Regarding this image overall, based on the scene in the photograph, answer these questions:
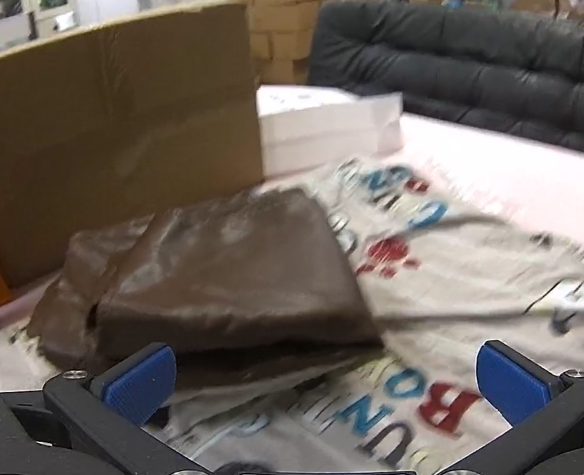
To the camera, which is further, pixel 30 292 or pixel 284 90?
pixel 284 90

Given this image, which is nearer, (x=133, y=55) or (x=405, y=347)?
(x=405, y=347)

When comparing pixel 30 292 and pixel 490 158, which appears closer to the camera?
pixel 30 292

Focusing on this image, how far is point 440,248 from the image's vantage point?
1.579ft

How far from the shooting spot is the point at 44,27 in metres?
2.983

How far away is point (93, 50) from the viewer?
1.579 feet

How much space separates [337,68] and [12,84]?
166.3cm

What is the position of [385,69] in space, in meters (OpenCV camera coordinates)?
(0.374, -0.681, 1.774)

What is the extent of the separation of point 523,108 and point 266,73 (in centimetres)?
184.2

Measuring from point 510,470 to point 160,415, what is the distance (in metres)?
0.327

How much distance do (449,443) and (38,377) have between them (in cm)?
37.2

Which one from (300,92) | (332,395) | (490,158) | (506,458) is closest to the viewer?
(506,458)

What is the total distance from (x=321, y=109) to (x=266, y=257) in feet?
1.433

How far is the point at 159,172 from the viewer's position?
0.598 m

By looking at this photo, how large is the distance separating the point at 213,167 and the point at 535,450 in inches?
24.23

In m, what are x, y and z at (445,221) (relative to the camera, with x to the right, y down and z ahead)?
(0.172, -0.017, 0.505)

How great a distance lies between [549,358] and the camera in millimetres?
331

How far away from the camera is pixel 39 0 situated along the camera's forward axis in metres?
2.924

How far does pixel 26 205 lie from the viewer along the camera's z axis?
1.627 ft

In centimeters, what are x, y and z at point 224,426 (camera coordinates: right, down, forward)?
(-5.4, 14.5, 33.6)

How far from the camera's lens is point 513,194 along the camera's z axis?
0.602m

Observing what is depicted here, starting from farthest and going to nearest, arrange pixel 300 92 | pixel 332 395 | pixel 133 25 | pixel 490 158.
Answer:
pixel 300 92 → pixel 490 158 → pixel 133 25 → pixel 332 395

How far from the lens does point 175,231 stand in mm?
392
